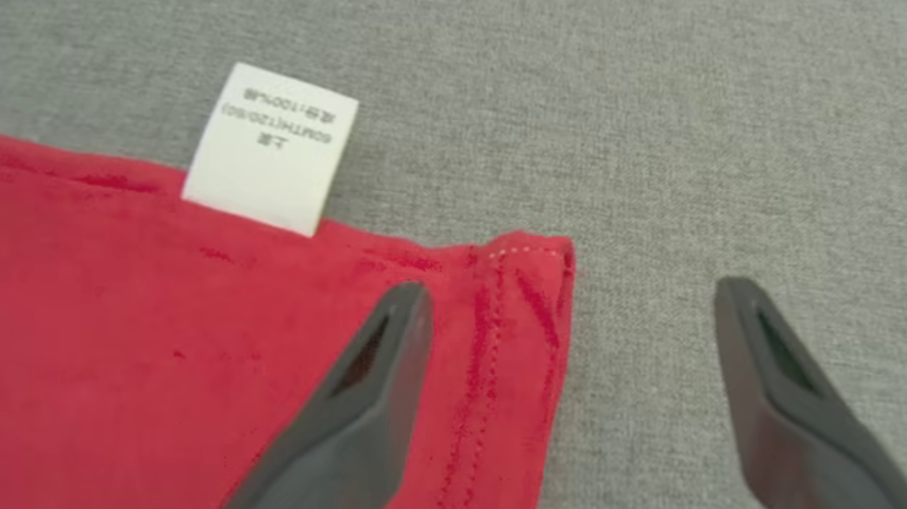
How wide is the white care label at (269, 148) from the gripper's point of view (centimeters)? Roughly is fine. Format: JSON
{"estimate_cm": 3}
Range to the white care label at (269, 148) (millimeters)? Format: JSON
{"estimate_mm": 143}
